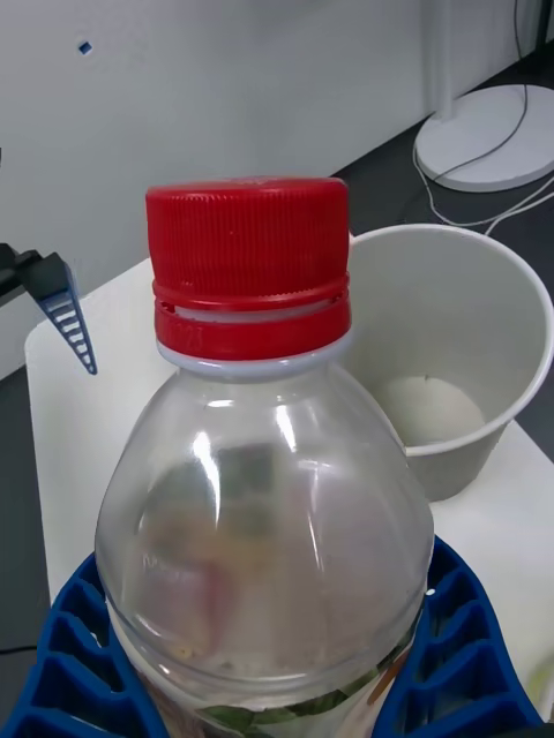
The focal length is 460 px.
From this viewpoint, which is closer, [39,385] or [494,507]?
[494,507]

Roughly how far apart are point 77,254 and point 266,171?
79.5cm

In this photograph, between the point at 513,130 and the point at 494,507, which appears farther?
the point at 513,130

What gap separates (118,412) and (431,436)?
0.453 meters

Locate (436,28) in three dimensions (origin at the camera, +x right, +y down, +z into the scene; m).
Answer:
(0.612, -1.285, 1.671)

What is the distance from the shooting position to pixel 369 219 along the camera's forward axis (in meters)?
1.794

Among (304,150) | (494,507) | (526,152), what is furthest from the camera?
(304,150)

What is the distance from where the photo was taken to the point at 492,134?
1725 mm

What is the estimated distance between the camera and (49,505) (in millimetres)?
645

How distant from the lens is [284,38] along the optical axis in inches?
57.94

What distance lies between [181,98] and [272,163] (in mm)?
440

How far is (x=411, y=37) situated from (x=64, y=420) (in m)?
1.822

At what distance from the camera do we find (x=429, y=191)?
1754 mm

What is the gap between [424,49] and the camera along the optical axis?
171.3 cm

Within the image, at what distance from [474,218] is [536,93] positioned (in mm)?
633

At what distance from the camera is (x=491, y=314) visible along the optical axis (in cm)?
40.6

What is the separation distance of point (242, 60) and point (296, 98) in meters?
0.250

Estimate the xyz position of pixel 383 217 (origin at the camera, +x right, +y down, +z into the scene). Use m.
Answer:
(0.437, -0.610, 1.775)

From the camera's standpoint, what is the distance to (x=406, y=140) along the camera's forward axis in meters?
1.968

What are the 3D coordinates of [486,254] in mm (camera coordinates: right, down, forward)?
(174, -96, 366)

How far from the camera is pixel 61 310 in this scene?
37.8 cm

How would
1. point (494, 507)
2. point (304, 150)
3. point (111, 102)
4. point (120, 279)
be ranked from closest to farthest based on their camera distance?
1. point (494, 507)
2. point (120, 279)
3. point (111, 102)
4. point (304, 150)

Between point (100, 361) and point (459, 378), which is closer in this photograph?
point (459, 378)
